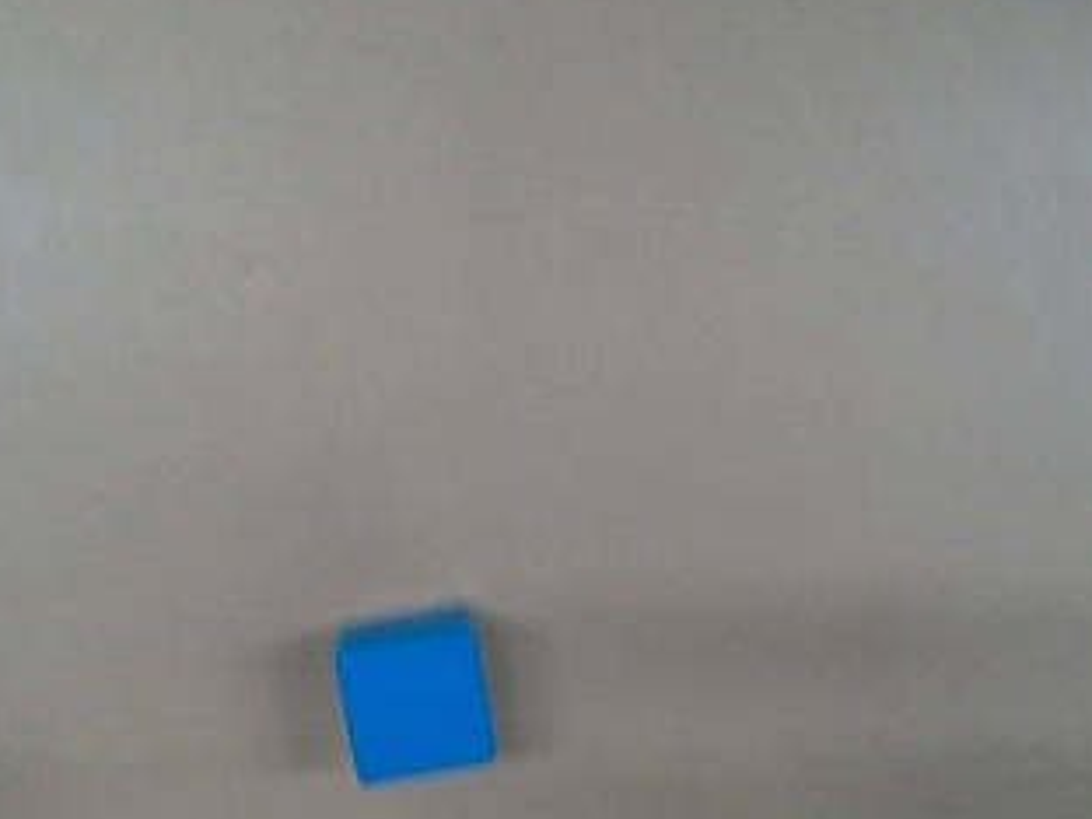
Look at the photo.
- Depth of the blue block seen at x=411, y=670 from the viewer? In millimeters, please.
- 474 mm
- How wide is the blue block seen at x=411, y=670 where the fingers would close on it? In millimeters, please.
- 50 mm
